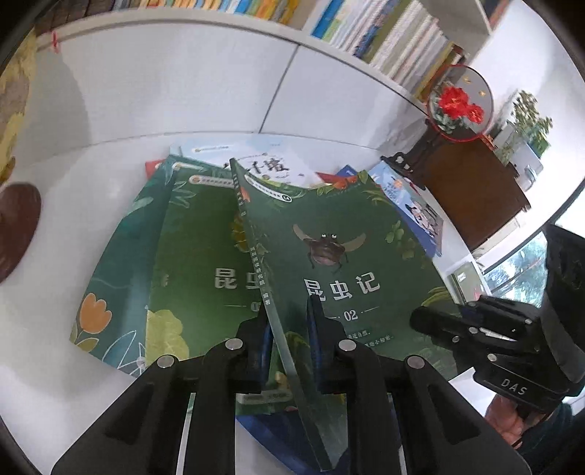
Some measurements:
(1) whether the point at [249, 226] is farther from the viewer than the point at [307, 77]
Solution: no
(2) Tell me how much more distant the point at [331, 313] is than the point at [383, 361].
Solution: 6.7 cm
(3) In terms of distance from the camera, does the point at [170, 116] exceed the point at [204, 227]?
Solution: yes
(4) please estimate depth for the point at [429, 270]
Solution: 14.7 cm
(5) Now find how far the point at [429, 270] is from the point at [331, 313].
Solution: 8.4 cm
